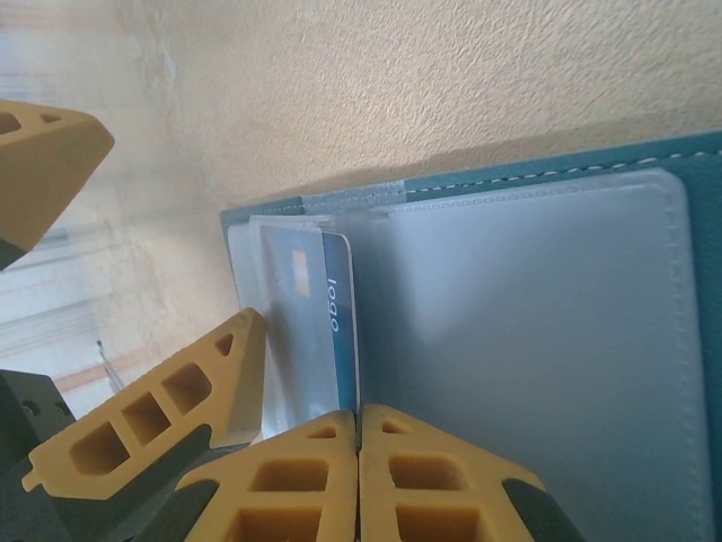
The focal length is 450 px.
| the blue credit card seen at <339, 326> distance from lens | 10.0 cm |
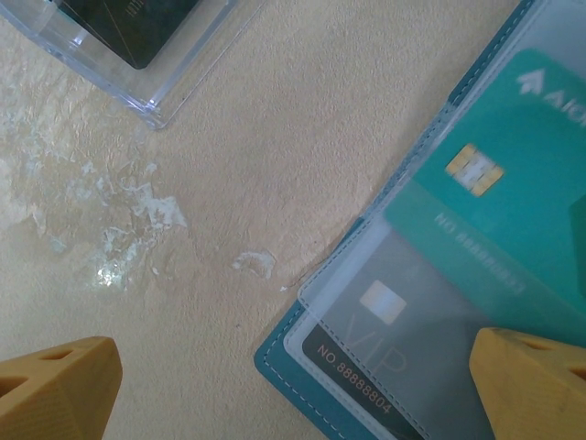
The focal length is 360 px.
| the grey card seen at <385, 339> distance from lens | 10.2 cm |
